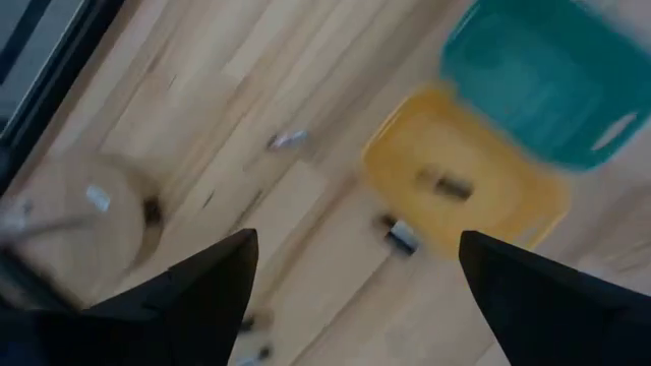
* **lens-to-point (56,48) distance (cm):** 34
* **sensor-to-point (598,173) distance (cm):** 30
* **the yellow tray at (463,188) distance to camera (cm):** 32
* **true distance point (26,297) to point (265,247) (cm):** 29
* **distance camera to point (574,72) (cm):** 30
* **camera-to-point (265,247) distance (cm):** 35
